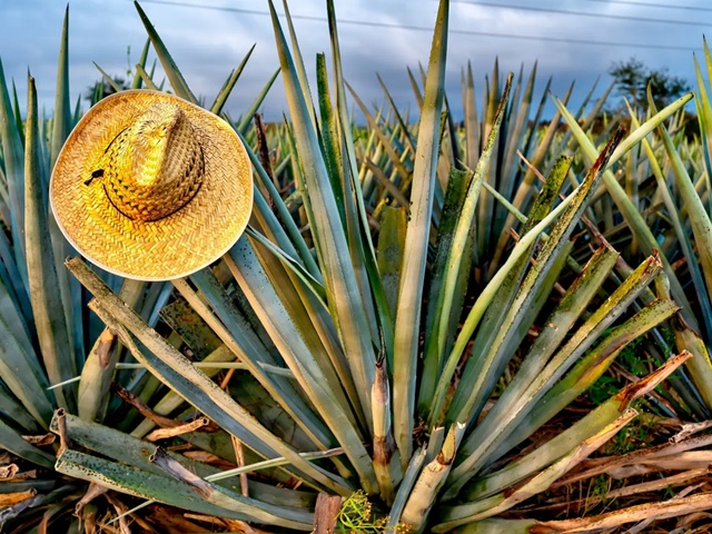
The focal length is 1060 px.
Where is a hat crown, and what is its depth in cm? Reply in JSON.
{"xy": [152, 165], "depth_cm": 182.1}
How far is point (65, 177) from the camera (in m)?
1.96
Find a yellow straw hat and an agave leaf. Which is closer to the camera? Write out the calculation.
Yellow straw hat: pixel (152, 186), depth ≈ 183.5 cm
Agave leaf: pixel (358, 207), depth ≈ 202.0 cm
Comparison: 183.5 < 202.0
Closer: yellow straw hat
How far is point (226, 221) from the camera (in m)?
1.85
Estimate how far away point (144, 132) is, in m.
1.83
